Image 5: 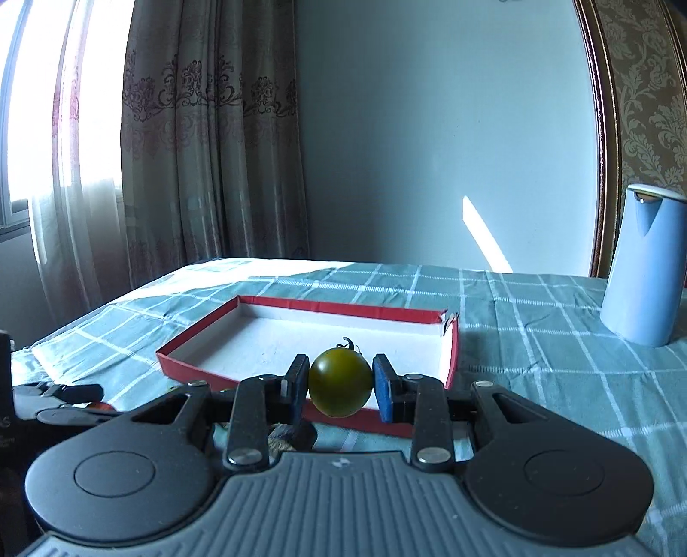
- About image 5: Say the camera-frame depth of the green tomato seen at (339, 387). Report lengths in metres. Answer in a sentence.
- The depth at the green tomato seen at (339, 387) is 0.12 m.
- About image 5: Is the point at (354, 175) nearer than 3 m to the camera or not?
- Yep
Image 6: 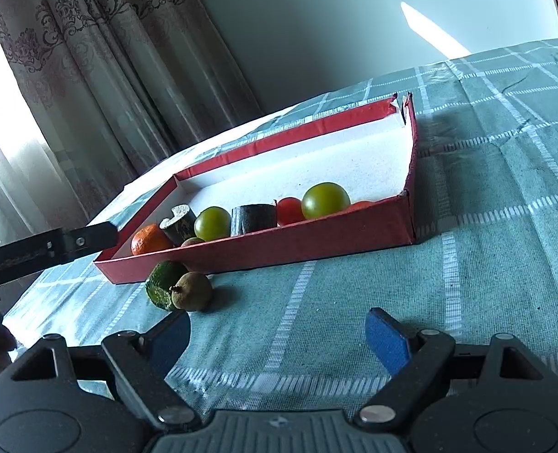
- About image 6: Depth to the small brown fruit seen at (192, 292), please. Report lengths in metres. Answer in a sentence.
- Relative to the camera, the small brown fruit seen at (192, 292) sits at a depth of 0.23 m.
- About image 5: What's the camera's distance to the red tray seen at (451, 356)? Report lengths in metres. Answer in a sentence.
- The red tray seen at (451, 356) has a depth from the camera of 0.32 m.
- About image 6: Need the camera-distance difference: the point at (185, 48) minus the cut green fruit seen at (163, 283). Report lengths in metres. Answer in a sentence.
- The front-to-back separation from the cut green fruit seen at (163, 283) back to the point at (185, 48) is 0.92 m.
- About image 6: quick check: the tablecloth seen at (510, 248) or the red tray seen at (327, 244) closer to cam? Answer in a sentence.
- Weighing the tablecloth seen at (510, 248) against the red tray seen at (327, 244) for camera distance, the nearer is the tablecloth.
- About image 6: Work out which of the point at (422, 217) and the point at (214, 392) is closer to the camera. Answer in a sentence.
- When the point at (422, 217) and the point at (214, 392) are compared by distance to the camera, the closer is the point at (214, 392).
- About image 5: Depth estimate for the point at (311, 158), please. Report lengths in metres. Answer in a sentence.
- The point at (311, 158) appears at a camera distance of 1.38 m.
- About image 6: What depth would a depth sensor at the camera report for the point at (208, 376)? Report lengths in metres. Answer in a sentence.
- The point at (208, 376) appears at a camera distance of 0.18 m.
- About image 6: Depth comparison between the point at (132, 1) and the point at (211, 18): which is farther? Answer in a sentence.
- Of the two, the point at (132, 1) and the point at (211, 18), the farther is the point at (211, 18).
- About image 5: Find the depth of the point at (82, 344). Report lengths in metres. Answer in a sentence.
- In camera coordinates, the point at (82, 344) has a depth of 0.40 m.
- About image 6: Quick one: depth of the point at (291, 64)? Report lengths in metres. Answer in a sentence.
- Measured from the camera, the point at (291, 64) is 1.21 m away.
